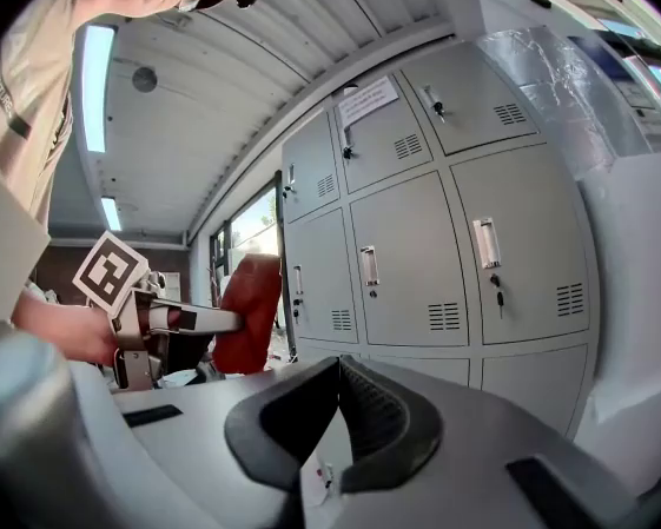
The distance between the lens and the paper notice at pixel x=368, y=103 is 19 in.
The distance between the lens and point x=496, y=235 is 11 in.
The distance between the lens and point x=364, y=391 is 3 in.
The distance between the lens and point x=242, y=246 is 102 in.
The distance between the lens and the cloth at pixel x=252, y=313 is 8 in.
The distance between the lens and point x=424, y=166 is 15 in.
